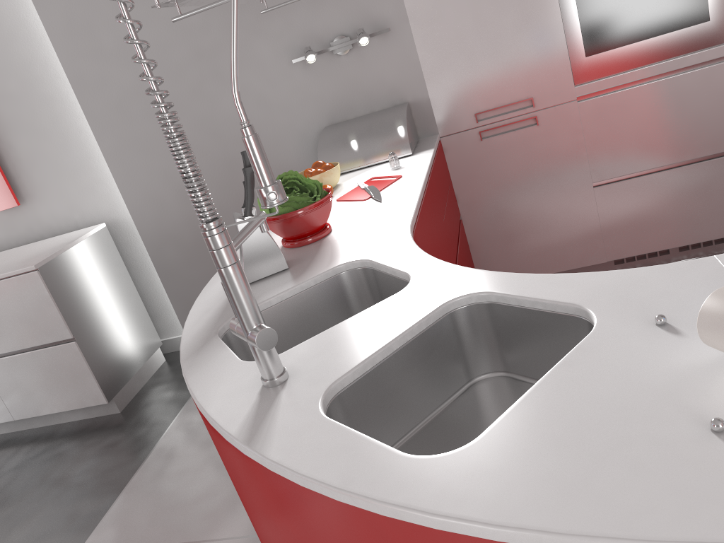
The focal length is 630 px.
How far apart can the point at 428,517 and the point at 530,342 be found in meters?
0.53

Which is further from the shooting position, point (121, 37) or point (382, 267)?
point (121, 37)

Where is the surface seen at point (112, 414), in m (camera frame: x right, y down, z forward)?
(-1.31, 0.75, 3.28)

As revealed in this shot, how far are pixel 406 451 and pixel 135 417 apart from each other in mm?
2419

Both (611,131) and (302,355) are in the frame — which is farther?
(611,131)

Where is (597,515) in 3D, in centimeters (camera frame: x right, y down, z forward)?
(24, 25, 64)

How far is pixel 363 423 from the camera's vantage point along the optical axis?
109cm

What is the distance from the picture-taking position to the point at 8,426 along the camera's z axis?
3.46m

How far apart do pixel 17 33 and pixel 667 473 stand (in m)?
3.58

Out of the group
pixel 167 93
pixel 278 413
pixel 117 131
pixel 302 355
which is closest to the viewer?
pixel 167 93

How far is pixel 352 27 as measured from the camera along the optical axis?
271 cm

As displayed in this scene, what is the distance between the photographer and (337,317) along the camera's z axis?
1614 mm

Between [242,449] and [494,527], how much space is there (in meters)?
0.44

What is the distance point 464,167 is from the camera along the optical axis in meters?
2.87

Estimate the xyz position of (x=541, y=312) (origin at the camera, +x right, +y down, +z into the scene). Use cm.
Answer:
(32, 7, 111)

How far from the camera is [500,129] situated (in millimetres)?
2781

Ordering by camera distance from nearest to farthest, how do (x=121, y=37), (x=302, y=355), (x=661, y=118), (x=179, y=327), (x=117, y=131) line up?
(x=302, y=355) → (x=661, y=118) → (x=121, y=37) → (x=117, y=131) → (x=179, y=327)

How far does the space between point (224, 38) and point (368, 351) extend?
2172mm

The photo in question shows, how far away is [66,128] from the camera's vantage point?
133 inches

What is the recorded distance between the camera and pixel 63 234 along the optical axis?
11.6 feet

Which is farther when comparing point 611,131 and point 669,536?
point 611,131

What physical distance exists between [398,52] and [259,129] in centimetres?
74

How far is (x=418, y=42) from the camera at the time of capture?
2688mm
